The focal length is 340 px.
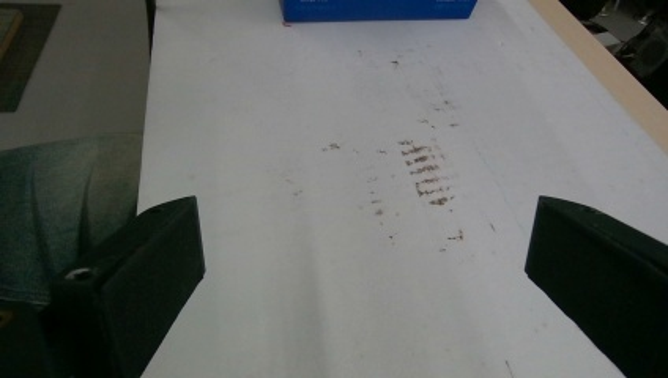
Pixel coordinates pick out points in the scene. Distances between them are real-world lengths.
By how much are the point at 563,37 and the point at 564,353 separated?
0.407 m

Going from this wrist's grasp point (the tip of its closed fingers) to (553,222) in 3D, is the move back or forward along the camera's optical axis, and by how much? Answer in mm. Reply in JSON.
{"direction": "back", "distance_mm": 27}

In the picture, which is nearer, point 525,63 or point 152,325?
point 152,325

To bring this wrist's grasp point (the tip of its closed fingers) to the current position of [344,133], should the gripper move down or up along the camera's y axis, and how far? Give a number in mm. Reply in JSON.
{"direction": "up", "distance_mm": 61}

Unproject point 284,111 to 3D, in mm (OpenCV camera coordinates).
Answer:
(-46, -74, 322)

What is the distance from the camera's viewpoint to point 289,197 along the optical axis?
273 mm

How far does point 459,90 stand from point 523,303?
223 millimetres

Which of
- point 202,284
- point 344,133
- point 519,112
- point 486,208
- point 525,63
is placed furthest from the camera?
point 525,63

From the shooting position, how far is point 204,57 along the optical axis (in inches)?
13.77

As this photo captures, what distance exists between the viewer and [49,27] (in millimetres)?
1256

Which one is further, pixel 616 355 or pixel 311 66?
pixel 311 66

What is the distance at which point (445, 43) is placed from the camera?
1.340 ft

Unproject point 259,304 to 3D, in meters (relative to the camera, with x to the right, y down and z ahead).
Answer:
(-0.049, 0.076, 0.227)

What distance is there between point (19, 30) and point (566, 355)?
1765 millimetres

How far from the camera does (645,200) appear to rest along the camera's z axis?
313 mm

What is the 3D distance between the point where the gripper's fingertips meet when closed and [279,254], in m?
0.148

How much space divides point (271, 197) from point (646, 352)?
0.770 ft

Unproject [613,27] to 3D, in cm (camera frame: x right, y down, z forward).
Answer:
(139.8, -80.9, 169.1)

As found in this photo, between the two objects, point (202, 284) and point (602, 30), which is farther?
point (602, 30)

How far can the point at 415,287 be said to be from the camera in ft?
0.804

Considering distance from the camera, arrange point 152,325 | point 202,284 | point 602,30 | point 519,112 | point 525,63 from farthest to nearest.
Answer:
point 602,30, point 525,63, point 519,112, point 202,284, point 152,325

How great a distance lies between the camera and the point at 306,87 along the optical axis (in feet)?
1.124

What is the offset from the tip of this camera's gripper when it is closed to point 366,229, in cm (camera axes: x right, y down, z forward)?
(1.7, 2.2, 15.4)

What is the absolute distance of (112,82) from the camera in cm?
114.8

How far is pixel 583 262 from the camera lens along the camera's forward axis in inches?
3.05

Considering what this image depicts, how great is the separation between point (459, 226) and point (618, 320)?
8.31 inches

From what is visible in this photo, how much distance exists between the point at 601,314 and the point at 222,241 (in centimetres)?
22.2
